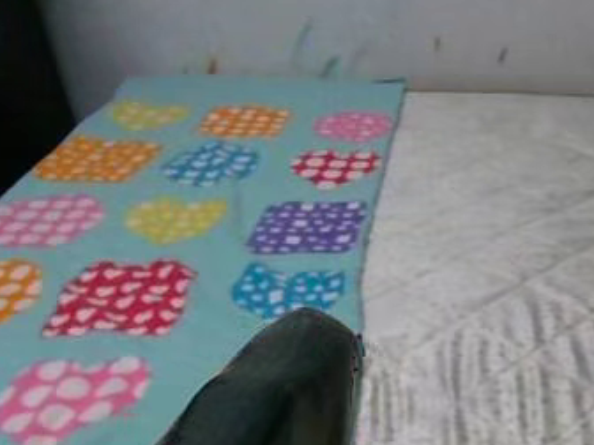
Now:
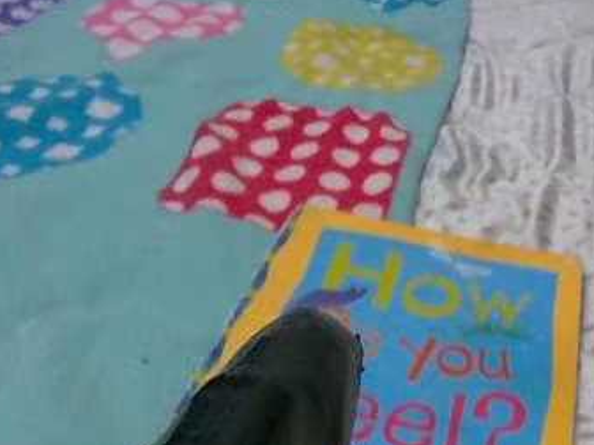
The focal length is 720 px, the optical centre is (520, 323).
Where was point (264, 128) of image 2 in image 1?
out of view
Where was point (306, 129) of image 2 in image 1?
out of view
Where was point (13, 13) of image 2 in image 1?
out of view
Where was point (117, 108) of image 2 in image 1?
out of view
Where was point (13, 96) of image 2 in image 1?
out of view
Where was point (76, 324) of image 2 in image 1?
out of view
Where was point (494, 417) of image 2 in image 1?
out of view
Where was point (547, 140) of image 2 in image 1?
out of view
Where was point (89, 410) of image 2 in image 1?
out of view
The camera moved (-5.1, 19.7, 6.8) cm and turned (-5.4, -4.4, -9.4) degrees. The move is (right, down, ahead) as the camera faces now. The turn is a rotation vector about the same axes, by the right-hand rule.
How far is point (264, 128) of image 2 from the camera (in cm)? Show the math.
In image 1: out of view, so can't triangulate
Depth by eye ≈ 49.1 cm
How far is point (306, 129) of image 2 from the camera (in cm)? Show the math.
In image 1: out of view, so can't triangulate
Depth by eye ≈ 49.7 cm
